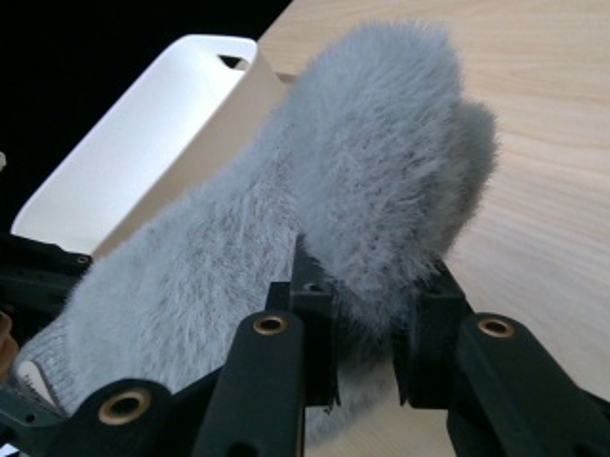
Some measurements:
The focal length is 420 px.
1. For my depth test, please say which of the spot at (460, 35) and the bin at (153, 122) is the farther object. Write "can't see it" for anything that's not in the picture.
The bin at (153, 122)
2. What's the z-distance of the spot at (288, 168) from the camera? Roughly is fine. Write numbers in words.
Ten centimetres
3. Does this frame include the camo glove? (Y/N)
N
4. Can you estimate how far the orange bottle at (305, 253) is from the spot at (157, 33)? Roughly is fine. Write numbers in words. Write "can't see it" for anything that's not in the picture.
can't see it
